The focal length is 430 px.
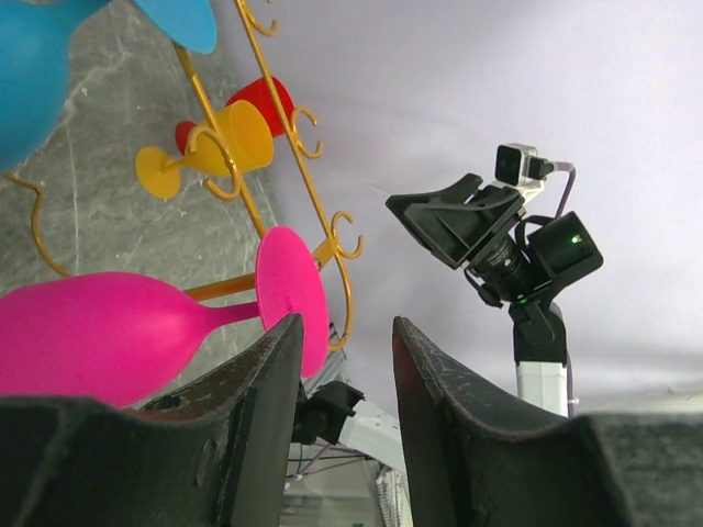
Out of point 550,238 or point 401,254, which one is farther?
point 401,254

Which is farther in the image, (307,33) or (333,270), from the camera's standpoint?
(333,270)

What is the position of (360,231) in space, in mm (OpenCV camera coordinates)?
(21, -71, 861)

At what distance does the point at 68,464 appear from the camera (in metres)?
0.033

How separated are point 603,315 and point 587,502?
0.858 meters

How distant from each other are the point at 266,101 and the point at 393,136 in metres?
0.275

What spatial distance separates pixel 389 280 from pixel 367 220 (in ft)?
0.429

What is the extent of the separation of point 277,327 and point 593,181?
730 mm

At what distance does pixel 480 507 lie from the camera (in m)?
0.058

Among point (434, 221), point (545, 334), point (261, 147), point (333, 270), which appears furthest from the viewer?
point (333, 270)

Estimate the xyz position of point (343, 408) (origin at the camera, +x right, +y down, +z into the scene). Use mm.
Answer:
(-10, 203, 610)

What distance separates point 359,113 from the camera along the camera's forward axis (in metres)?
0.790

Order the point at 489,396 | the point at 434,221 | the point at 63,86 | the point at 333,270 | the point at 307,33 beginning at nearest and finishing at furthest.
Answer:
the point at 489,396, the point at 63,86, the point at 434,221, the point at 307,33, the point at 333,270

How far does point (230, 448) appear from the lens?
0.069 meters

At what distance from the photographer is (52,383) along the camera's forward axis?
0.209 metres

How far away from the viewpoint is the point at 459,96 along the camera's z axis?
0.727 metres

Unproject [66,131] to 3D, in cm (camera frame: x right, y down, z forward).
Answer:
(-32.3, -15.4, 48.3)

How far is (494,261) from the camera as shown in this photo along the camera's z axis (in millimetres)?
473

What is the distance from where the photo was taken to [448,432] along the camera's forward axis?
0.229ft

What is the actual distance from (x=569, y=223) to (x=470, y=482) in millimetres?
481

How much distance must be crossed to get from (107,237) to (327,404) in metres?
0.363

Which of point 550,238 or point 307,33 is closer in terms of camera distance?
point 550,238

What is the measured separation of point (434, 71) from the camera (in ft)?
2.388
